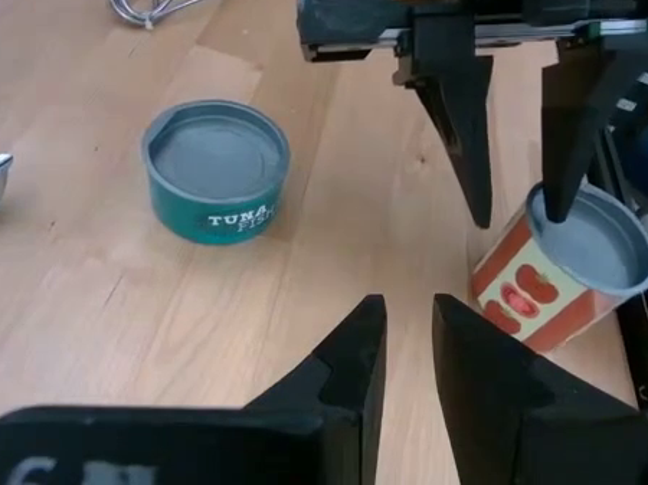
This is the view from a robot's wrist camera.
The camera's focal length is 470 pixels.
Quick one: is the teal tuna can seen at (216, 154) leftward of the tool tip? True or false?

true

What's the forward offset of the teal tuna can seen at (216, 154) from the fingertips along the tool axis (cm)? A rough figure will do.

roughly 12cm

